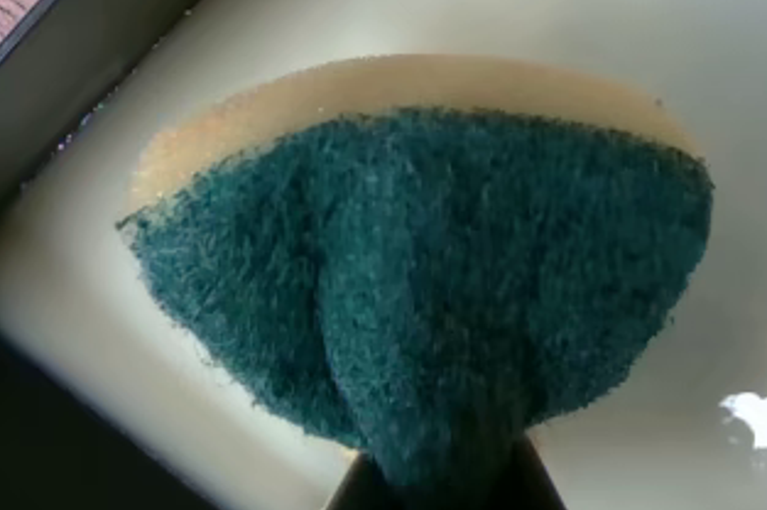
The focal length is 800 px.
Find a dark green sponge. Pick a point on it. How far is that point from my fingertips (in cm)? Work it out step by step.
Where the fingertips would meet: pixel (444, 465), depth ≈ 9.5 cm
Dark green sponge: pixel (420, 266), depth ≈ 7.6 cm
Forward = object depth - fingertip depth = 7.6 - 9.5 = -1.9 cm
Right of the fingertips ≈ -0.2 cm
Down from the fingertips ≈ -2.6 cm
Total distance = √(forward² + right² + down²) = √((-1.9)² + (-0.2)² + (-2.6)²) = 3.2 cm
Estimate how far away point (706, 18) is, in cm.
12.3
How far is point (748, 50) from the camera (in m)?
0.12
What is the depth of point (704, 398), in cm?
14.9
